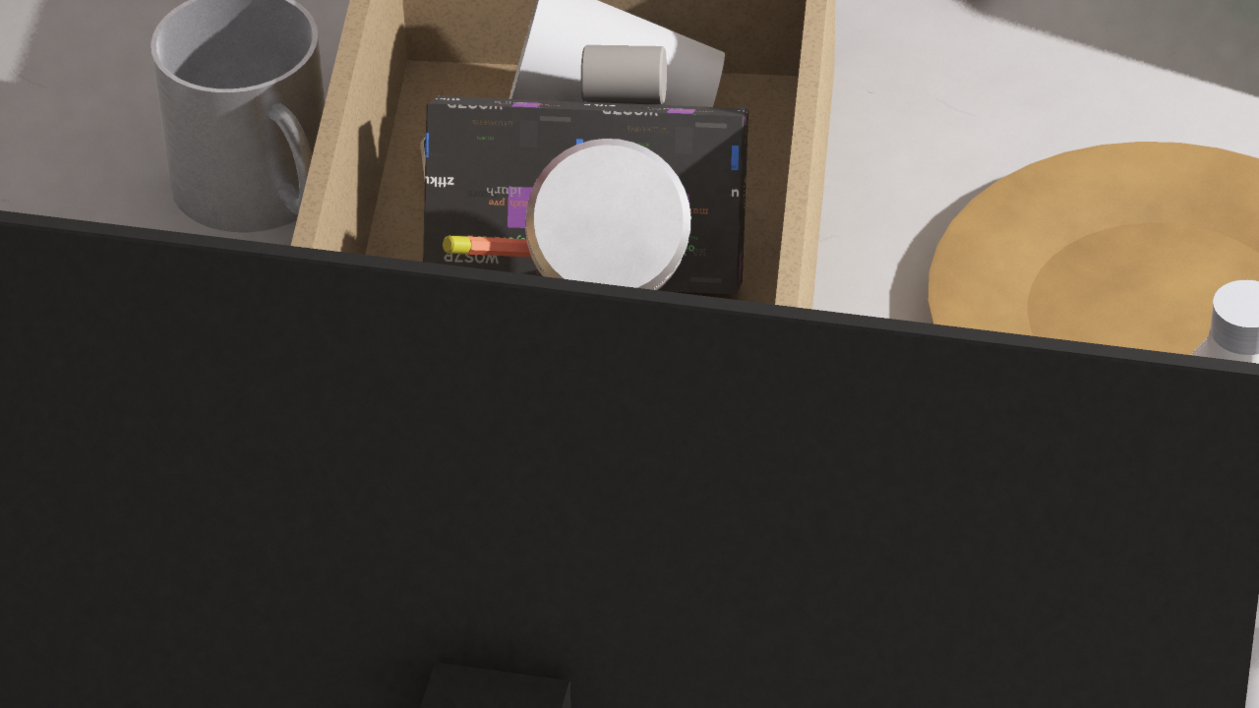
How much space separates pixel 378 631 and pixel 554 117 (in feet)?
1.914

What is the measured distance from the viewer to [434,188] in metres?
2.104

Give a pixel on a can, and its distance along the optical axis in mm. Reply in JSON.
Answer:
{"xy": [608, 216], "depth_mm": 2015}

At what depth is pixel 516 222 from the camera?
6.899 ft

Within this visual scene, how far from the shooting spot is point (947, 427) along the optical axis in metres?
1.419

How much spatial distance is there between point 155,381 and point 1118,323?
759 millimetres

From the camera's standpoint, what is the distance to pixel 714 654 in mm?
1529

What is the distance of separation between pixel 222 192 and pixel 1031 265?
17.60 inches

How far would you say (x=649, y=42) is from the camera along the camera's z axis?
2.179 meters

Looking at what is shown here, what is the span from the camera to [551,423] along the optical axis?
4.793 feet

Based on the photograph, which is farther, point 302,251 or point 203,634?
point 203,634

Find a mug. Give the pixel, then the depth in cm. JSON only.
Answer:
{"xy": [244, 131], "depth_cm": 213.5}

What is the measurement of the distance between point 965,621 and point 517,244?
60.4cm

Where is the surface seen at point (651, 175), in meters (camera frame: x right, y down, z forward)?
(0.011, -0.092, 2.018)

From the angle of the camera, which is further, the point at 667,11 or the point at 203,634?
the point at 667,11

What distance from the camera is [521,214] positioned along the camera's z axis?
2102 millimetres

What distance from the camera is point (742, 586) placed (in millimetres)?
1499

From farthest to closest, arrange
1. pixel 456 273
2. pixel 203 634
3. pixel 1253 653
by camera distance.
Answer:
pixel 1253 653, pixel 203 634, pixel 456 273

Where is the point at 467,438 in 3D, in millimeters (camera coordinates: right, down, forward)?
(-61, 32, 1475)
